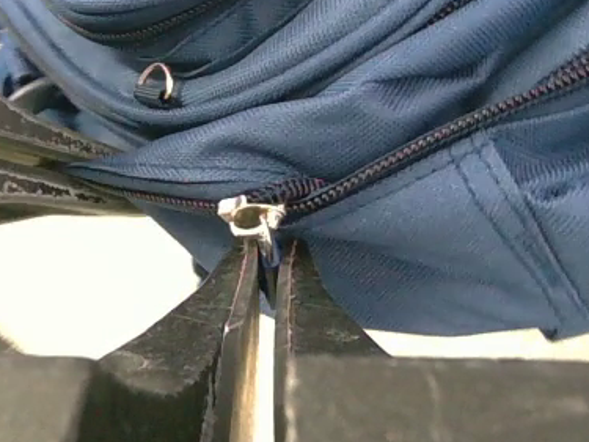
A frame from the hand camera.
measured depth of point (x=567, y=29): 11.9 centimetres
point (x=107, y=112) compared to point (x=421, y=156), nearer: point (x=421, y=156)
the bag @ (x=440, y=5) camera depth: 11.8 centimetres
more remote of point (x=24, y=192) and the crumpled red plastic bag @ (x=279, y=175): no crumpled red plastic bag visible
